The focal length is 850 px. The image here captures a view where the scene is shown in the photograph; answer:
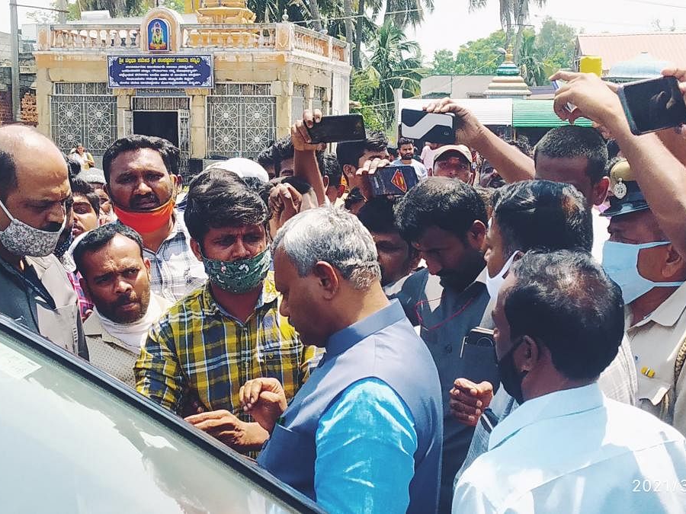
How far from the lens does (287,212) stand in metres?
3.97

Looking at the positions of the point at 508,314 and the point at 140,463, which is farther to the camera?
the point at 508,314

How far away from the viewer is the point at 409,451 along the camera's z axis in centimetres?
186

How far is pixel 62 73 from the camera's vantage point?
70.7 feet

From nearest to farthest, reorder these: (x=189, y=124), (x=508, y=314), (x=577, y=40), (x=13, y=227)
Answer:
(x=508, y=314) < (x=13, y=227) < (x=189, y=124) < (x=577, y=40)

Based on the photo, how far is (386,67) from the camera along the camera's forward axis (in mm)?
34201

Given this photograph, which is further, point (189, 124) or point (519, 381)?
point (189, 124)

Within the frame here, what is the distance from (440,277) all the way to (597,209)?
2073mm

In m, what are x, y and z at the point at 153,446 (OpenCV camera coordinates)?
(-0.36, 0.36, 1.61)

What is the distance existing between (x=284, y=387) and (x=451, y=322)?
0.61m

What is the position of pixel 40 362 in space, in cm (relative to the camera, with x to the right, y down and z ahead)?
(-58, 20, 163)

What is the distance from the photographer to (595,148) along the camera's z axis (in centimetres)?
340

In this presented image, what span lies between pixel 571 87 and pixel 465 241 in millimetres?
730

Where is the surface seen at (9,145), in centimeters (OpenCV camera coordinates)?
(-111, -37, 283)

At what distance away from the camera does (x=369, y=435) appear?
70.8 inches

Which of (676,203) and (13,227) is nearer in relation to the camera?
(676,203)

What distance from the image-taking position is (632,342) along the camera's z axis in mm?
2755

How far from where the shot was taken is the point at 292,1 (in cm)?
2949

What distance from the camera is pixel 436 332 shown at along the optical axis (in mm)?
2901

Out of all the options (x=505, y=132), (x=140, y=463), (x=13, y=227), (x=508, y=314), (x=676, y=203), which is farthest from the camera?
(x=505, y=132)

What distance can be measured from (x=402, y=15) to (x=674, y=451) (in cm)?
3410

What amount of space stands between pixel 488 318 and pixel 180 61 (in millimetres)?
19218

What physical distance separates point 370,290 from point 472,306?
0.84 meters
